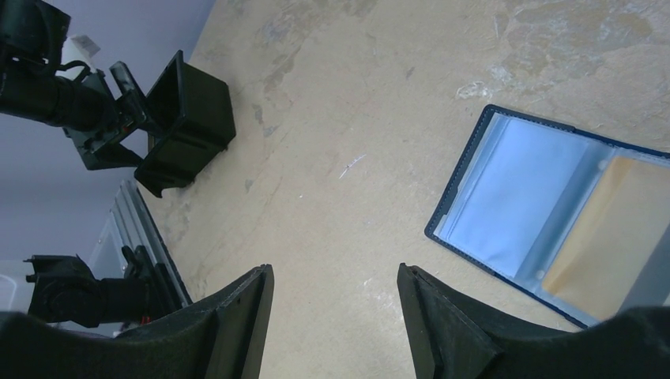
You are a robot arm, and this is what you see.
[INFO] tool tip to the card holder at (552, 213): 14.4 cm.
